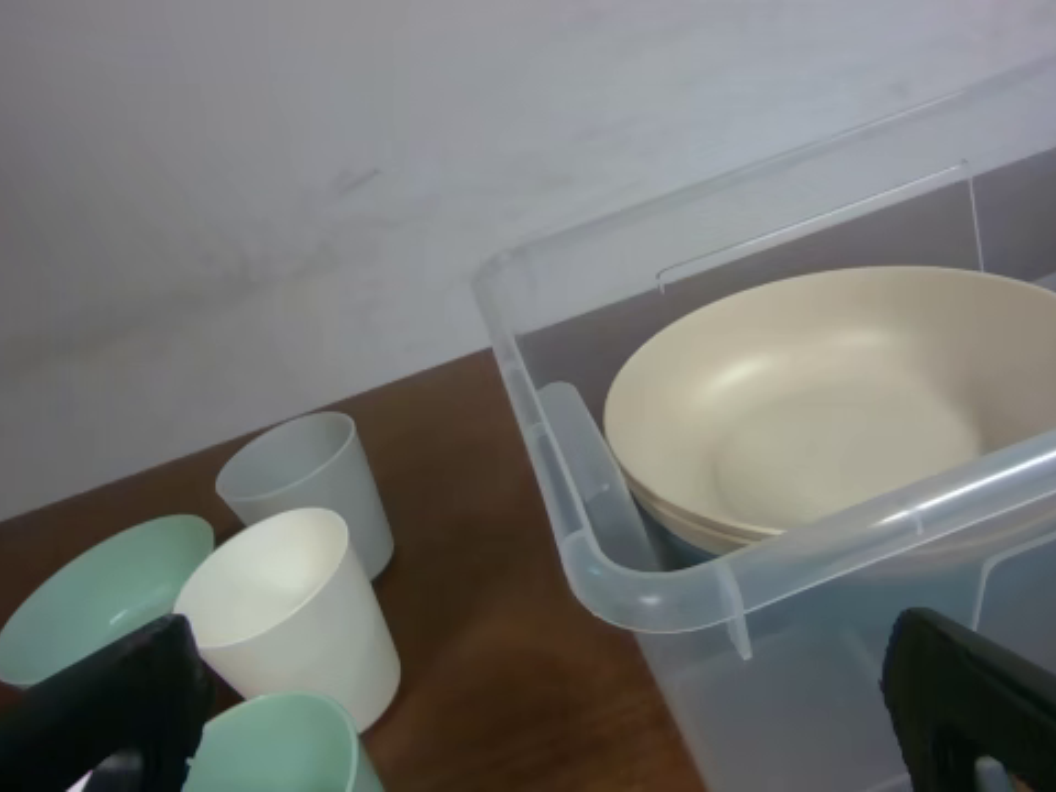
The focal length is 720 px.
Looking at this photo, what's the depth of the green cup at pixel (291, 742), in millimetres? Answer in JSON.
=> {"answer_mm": 229}
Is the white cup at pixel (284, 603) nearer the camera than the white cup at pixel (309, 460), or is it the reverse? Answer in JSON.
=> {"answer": "white cup at pixel (284, 603)"}
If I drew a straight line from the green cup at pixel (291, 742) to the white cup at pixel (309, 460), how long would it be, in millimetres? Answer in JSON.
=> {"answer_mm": 187}
